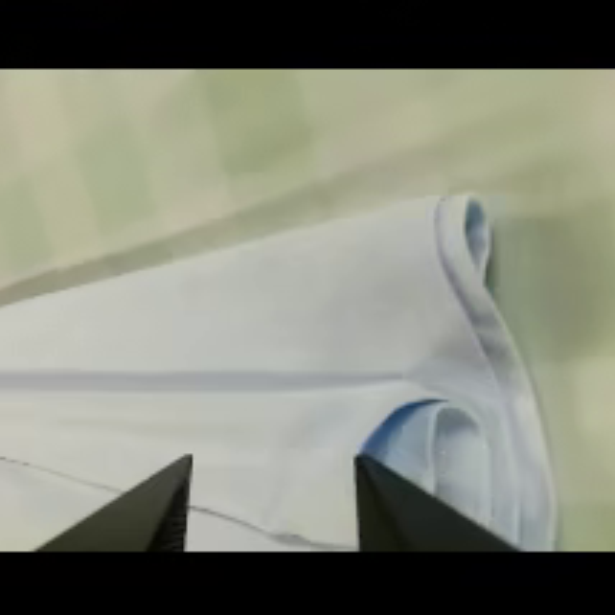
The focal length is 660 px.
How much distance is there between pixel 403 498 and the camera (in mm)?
161

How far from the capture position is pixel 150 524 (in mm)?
142

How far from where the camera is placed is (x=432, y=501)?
159 millimetres

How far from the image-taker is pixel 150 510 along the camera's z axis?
0.147m

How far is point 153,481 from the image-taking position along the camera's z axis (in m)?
0.167
